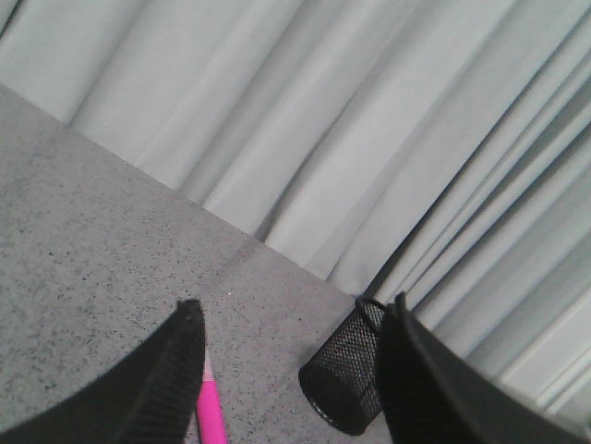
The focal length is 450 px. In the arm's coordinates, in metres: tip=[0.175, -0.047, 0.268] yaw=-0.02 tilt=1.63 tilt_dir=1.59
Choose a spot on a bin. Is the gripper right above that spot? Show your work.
Bin: pixel (345, 381)
Spot straight below the gripper: below the picture
Error right in the picture ≈ 0.163 m
Error up in the picture ≈ 0.252 m
Picture right, in the arm's axes = (cos(yaw), sin(yaw)) = (cos(-0.02), sin(-0.02)) = (1.000, -0.020)
Picture up, in the arm's axes = (-sin(yaw), cos(yaw)) = (0.020, 1.000)
Move = error right × picture right + error up × picture up = 0.163 × (1.000, -0.020) + 0.252 × (0.020, 1.000) = (0.168, 0.249) m
New position = tip + move = (0.175, -0.047) + (0.168, 0.249) = (0.343, 0.202) m
Length of the move = √(0.168² + 0.249²) = 0.300 m
Lined up (within 0.02 m)? 0.300 ≥ 0.02, so no
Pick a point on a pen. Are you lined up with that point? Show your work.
Pen: pixel (210, 414)
Spot straight below the gripper: below the picture
Error right in the picture ≈ 0.048 m
Error up in the picture ≈ 0.155 m
Picture right, in the arm's axes = (cos(yaw), sin(yaw)) = (cos(-0.02), sin(-0.02)) = (1.000, -0.020)
Picture up, in the arm's axes = (-sin(yaw), cos(yaw)) = (0.020, 1.000)
Move = error right × picture right + error up × picture up = 0.048 × (1.000, -0.020) + 0.155 × (0.020, 1.000) = (0.051, 0.154) m
New position = tip + move = (0.175, -0.047) + (0.051, 0.154) = (0.226, 0.107) m
Length of the move = √(0.051² + 0.154²) = 0.162 m
Lined up (within 0.02 m)? 0.162 ≥ 0.02, so no
